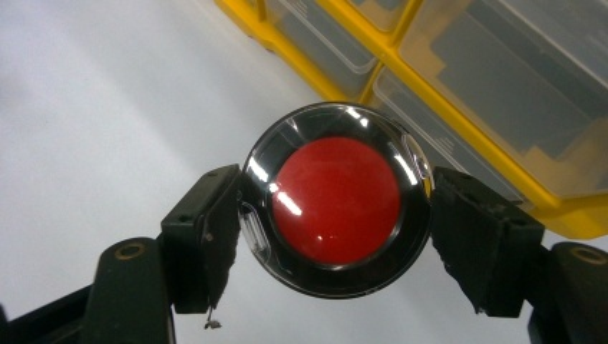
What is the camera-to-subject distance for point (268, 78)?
0.30 m

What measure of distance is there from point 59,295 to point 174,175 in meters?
0.13

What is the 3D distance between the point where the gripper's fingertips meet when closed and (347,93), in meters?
0.16

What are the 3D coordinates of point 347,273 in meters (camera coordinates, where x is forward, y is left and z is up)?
(0.083, -0.012, -0.027)

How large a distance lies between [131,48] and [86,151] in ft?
0.35

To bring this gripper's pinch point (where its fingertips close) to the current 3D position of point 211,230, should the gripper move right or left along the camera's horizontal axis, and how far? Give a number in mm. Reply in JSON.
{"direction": "left", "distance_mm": 30}

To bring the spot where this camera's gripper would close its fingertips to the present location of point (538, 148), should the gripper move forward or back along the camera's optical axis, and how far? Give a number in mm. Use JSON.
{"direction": "forward", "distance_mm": 30}

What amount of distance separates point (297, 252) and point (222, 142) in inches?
8.53

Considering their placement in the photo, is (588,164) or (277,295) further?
(277,295)

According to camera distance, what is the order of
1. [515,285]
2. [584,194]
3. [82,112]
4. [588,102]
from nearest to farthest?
[515,285], [588,102], [584,194], [82,112]

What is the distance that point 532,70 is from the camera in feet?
0.40

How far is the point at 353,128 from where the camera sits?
0.08m

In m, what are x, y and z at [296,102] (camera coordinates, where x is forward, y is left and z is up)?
(0.293, 0.007, 0.065)

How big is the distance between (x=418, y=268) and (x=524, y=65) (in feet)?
0.62

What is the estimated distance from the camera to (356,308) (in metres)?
0.26

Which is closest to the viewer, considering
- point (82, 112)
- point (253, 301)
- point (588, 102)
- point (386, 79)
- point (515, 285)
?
point (515, 285)

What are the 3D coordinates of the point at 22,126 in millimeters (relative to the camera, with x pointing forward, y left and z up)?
(280, 254, 40)

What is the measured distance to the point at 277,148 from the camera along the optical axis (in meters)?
0.09

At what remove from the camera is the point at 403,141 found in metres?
0.08

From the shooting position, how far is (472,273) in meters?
0.07

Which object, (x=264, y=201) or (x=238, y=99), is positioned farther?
(x=238, y=99)

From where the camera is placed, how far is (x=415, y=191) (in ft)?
0.28

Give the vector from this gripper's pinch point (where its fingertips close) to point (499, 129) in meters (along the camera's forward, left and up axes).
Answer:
(0.040, -0.088, 0.027)

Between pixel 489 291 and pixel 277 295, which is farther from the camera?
pixel 277 295

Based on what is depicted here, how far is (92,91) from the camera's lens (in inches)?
11.37

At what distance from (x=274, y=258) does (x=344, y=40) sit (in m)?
0.15

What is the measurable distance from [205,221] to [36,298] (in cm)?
28.0
